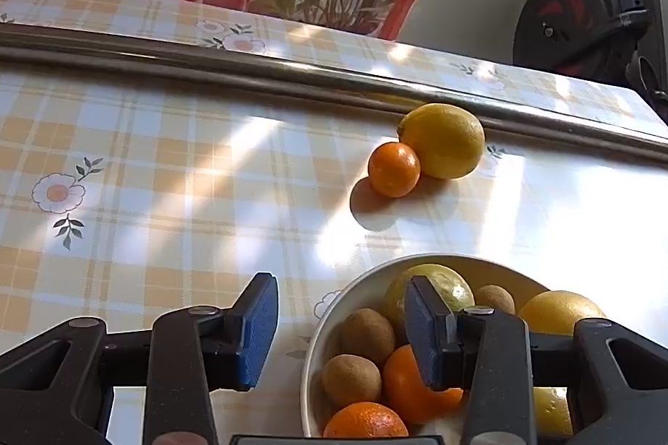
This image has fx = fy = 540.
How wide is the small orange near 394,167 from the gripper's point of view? I'd say 3.5 cm.
